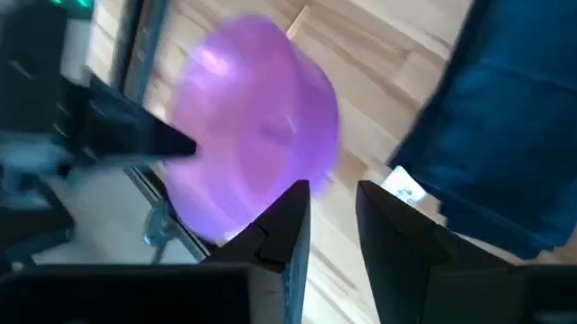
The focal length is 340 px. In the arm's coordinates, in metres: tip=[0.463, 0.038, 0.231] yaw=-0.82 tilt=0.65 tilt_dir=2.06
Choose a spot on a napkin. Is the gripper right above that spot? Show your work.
Napkin: pixel (537, 105)
Where the gripper would land: (476, 121)
Offset right in the image: about 0.043 m
Offset up in the image: about 0.015 m
Image right, in the arm's axes = (cos(yaw), sin(yaw)) = (cos(-0.82), sin(-0.82)) = (0.682, -0.731)
Image up, in the arm's axes = (-sin(yaw), cos(yaw)) = (0.731, 0.682)
Move = offset right * image right + offset up * image up = 0.043 * (0.682, -0.731) + 0.015 * (0.731, 0.682) = (0.040, -0.021) m
Target = tip + move = (0.463, 0.038) + (0.040, -0.021) = (0.503, 0.017) m
Distance to move = sqrt(0.040^2 + (-0.021)^2) = 0.045 m
Lined up (within 0.02 m)? 0.045 >= 0.02, so no
